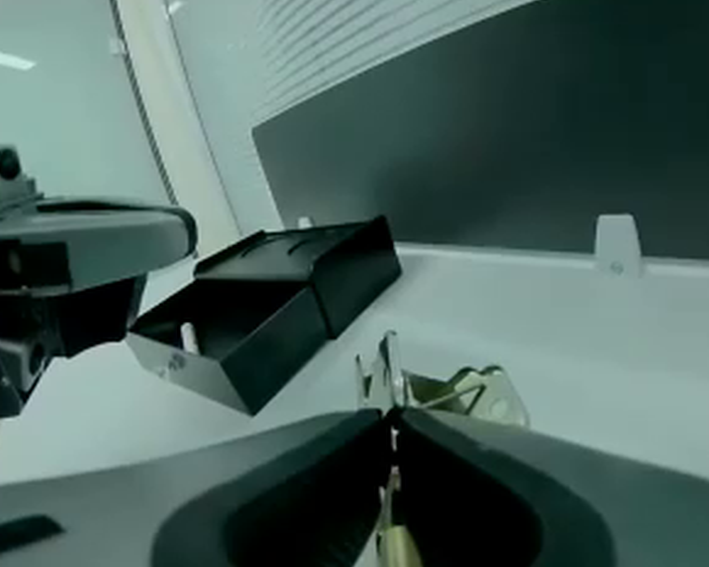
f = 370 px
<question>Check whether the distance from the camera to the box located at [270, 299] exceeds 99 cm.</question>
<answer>No.</answer>
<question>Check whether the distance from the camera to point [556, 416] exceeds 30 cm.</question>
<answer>No.</answer>
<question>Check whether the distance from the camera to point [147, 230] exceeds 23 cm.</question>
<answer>No.</answer>
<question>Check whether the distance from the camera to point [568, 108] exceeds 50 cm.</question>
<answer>No.</answer>
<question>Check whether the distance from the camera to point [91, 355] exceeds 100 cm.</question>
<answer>No.</answer>
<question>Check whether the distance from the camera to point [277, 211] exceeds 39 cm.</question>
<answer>Yes.</answer>
